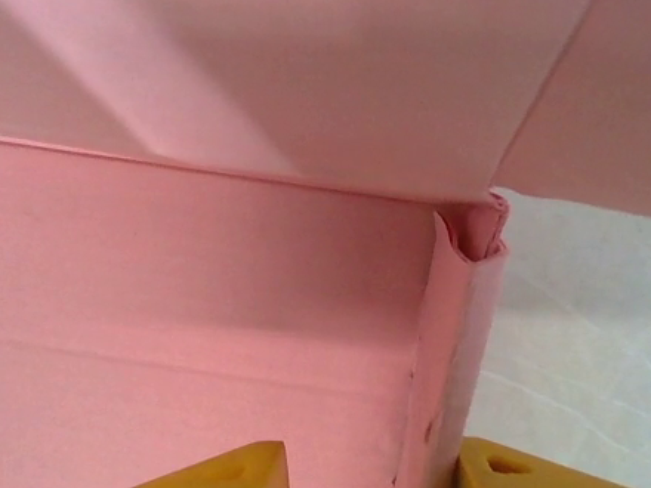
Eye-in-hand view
[request] What's the depth to the spot at 542,212 (cm)?
[reply] 11.5
[request] What's the length of the vector from the spot at 154,417 to the spot at 542,212 (cm)?
[reply] 9.4
[request] Estimate the camera's range to the spot at 56,459. Use cm.
[reply] 13.5
